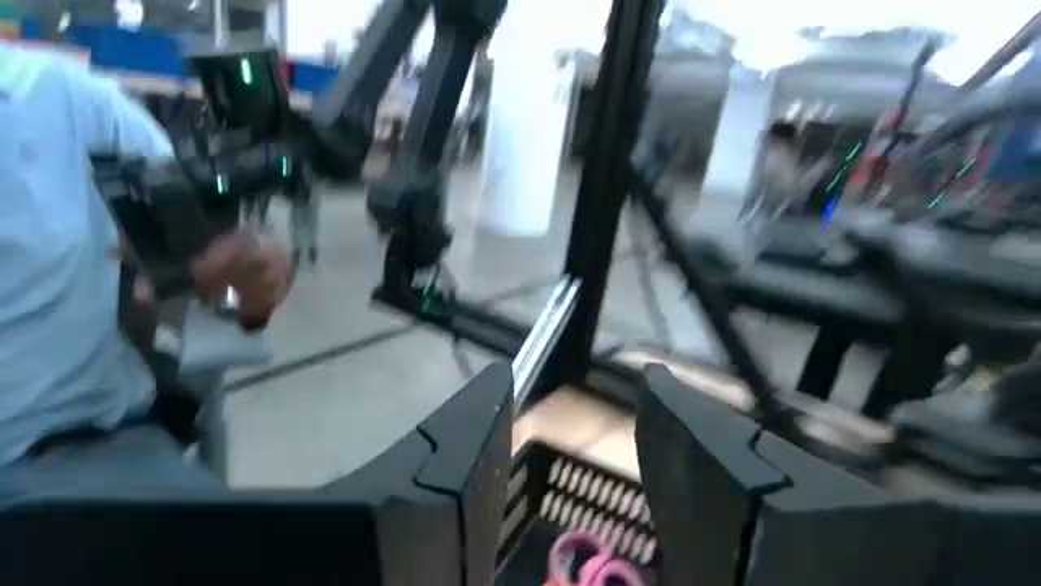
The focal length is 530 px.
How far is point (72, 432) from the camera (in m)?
0.57
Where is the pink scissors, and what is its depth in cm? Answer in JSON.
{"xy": [573, 546], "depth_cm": 32.1}
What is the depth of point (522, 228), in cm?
442.4
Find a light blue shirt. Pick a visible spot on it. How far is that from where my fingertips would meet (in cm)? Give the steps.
Where the fingertips would meet: at (572, 386), depth ≈ 10.9 cm
Light blue shirt: at (77, 383), depth ≈ 59.0 cm
Forward = object depth − fingertip depth = 59.0 − 10.9 = 48.1 cm
Right of the fingertips ≈ -50.9 cm
Down from the fingertips ≈ 8.0 cm
Distance = √(forward² + right² + down²) = √(48.1² + (-50.9)² + 8.0²) = 70.5 cm
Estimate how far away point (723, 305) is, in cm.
43.3
